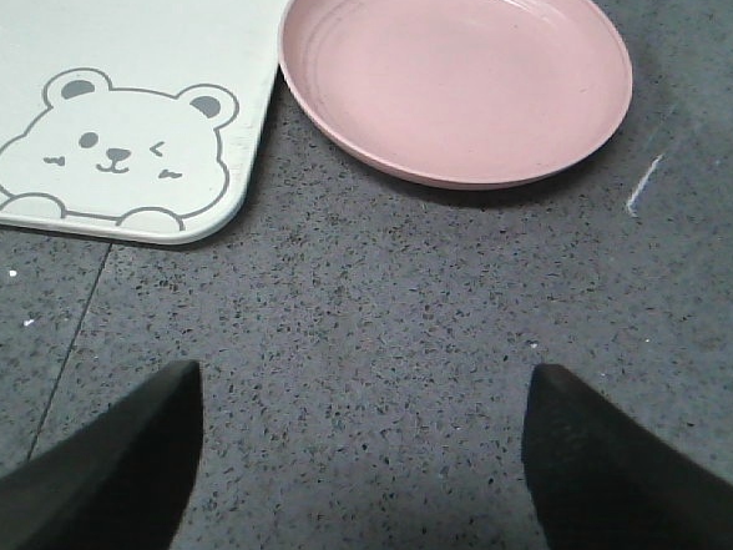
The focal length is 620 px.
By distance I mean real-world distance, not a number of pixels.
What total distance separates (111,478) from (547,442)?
0.07 metres

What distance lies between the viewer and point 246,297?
285 millimetres

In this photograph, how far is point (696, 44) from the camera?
406 millimetres

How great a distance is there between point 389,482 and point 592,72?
0.26 m

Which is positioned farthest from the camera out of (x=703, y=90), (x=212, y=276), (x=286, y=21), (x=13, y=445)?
(x=703, y=90)

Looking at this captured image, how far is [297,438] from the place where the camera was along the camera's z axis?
0.837ft

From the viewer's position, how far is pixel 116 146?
320mm

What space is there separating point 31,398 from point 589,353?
23.9cm

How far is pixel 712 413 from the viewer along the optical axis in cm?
27.3

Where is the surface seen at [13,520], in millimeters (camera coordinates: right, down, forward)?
(-37, 26, 67)

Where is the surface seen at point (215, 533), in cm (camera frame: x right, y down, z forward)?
(-5.6, 9.6, 23.6)

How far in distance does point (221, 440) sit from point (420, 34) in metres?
0.27

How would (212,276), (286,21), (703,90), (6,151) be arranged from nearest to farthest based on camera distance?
(212,276), (6,151), (286,21), (703,90)

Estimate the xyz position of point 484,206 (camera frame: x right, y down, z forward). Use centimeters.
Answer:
(6.2, -3.6, 32.2)

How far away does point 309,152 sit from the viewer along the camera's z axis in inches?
13.03

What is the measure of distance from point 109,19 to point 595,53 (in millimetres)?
290

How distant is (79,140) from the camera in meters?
0.32

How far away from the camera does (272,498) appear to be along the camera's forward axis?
0.24 metres

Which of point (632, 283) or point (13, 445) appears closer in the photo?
point (13, 445)

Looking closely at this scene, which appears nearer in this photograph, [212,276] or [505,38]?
[212,276]

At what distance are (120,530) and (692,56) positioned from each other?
1.425ft

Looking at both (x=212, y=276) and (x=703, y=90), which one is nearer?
(x=212, y=276)

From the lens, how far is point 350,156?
1.091ft
